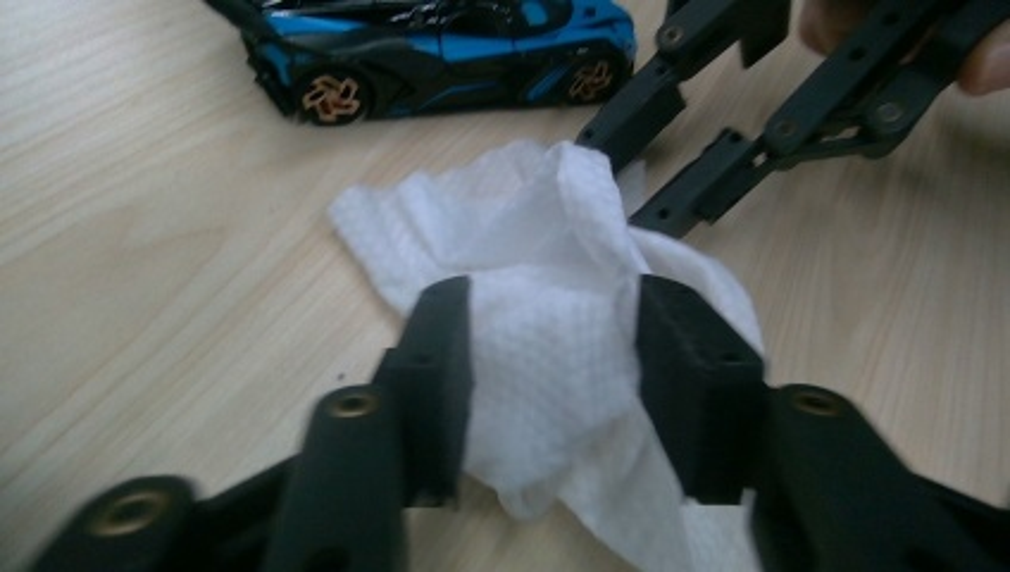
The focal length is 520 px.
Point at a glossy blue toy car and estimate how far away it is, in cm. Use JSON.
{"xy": [351, 58], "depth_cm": 14.7}
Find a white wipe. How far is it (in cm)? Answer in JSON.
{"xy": [422, 244], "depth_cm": 13.9}
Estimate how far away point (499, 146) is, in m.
0.175
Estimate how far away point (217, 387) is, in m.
0.118
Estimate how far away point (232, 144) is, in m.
0.151
